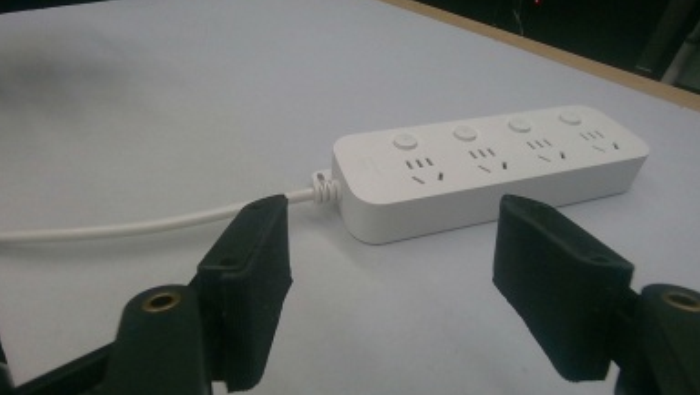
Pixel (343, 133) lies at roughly 30.2 cm from the camera.
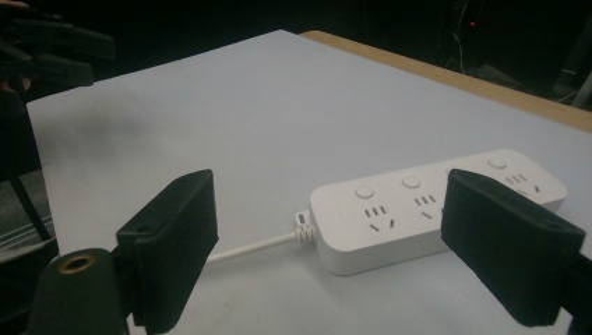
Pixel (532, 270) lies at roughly 6.6 cm from the camera.
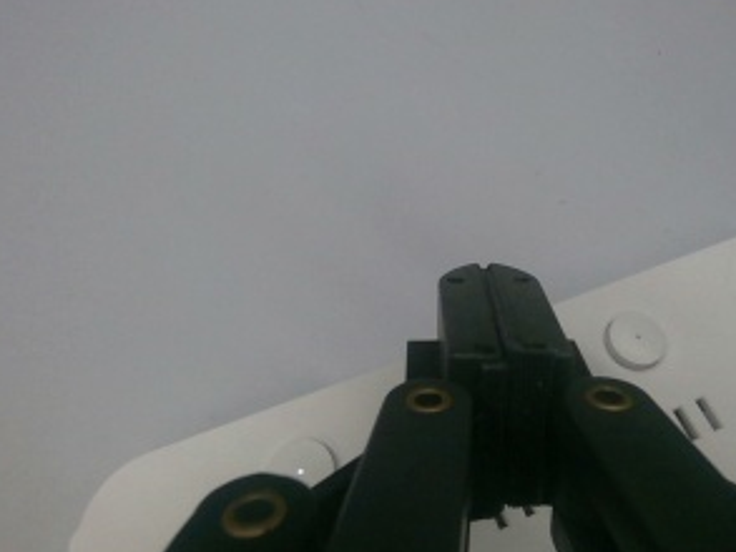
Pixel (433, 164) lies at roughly 19.6 cm from the camera.
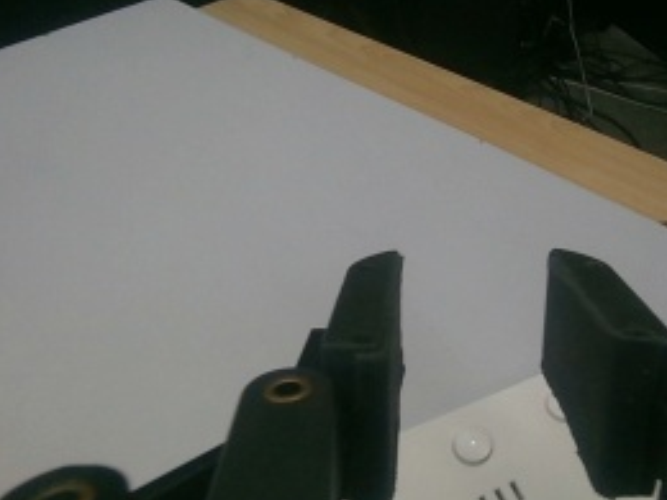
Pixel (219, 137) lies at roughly 41.4 cm from the camera.
